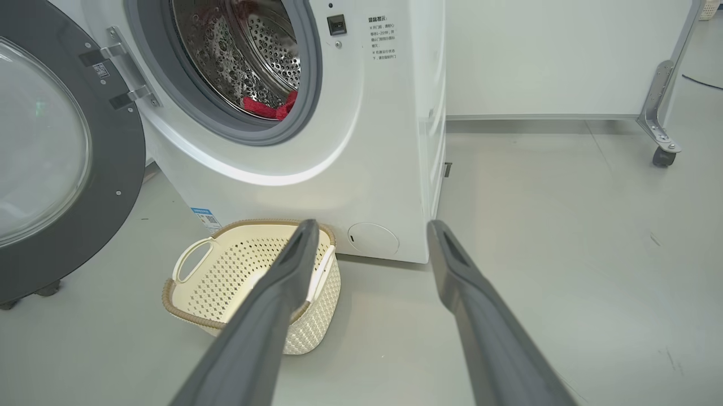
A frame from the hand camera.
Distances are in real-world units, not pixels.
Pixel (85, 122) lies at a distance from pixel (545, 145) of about 42.0 inches.
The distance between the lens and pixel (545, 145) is 32.9 inches.
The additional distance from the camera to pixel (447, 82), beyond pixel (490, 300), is 30.8 inches.
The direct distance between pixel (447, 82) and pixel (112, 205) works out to 34.4 inches.
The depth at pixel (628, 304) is 17.6 inches.
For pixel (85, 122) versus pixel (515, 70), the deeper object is pixel (515, 70).
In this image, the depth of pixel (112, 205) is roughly 17.1 inches.
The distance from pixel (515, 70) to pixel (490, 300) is 35.8 inches.
